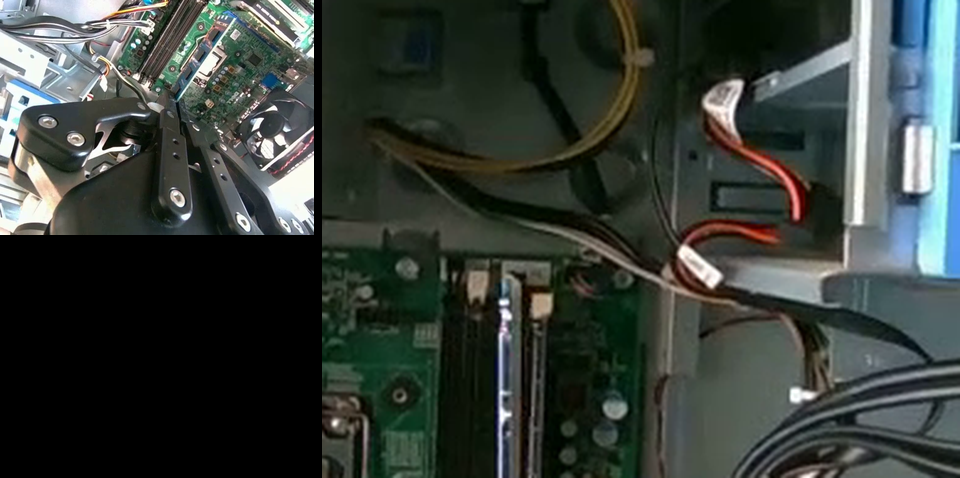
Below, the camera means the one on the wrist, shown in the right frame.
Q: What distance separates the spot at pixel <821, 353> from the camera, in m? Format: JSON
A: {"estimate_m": 0.315}
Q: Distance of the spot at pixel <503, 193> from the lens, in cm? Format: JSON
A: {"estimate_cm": 33.5}
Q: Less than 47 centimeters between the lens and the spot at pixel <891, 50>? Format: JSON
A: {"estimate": true}
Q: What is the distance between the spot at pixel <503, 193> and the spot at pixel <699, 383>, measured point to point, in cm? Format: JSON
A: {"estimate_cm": 9.7}
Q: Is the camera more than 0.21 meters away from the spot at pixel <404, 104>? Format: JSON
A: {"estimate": true}
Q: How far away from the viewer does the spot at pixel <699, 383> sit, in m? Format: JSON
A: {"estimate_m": 0.356}
